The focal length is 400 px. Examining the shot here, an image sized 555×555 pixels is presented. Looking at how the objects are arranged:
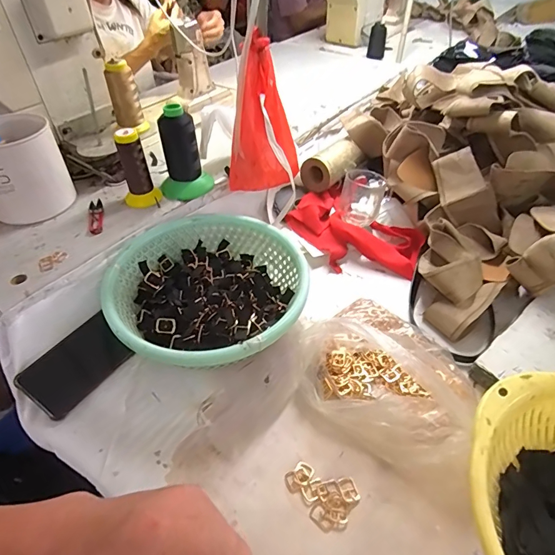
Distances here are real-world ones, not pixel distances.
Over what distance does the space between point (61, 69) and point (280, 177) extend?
439 millimetres

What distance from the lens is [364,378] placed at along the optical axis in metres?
0.51

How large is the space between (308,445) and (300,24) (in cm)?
229.0

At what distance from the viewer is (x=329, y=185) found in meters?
0.76

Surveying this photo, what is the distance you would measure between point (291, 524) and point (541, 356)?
14.52 inches

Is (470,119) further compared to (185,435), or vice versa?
(470,119)

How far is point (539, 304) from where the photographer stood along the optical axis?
57.6 cm

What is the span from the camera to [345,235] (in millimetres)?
675

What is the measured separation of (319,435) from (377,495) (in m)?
0.09

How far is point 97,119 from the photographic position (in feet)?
2.57

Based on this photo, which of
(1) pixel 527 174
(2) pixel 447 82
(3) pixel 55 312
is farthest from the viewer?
(2) pixel 447 82

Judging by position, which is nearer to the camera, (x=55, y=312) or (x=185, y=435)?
(x=185, y=435)

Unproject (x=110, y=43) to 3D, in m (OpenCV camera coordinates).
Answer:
(-0.505, -0.707, 1.215)

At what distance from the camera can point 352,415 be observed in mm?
466

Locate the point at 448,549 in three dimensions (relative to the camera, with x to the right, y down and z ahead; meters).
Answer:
(0.164, 0.260, 0.385)

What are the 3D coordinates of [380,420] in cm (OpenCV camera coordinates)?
(11.6, 16.2, 45.4)

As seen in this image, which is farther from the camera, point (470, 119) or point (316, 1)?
point (316, 1)

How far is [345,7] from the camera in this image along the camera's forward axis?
4.462 feet

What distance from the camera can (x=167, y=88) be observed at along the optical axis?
1.21 m

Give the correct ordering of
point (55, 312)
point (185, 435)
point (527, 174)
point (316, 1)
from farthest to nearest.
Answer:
point (316, 1), point (527, 174), point (55, 312), point (185, 435)

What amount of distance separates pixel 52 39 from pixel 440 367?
80.4cm

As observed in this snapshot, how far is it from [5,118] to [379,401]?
2.419 ft

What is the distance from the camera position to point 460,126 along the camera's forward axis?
2.255ft
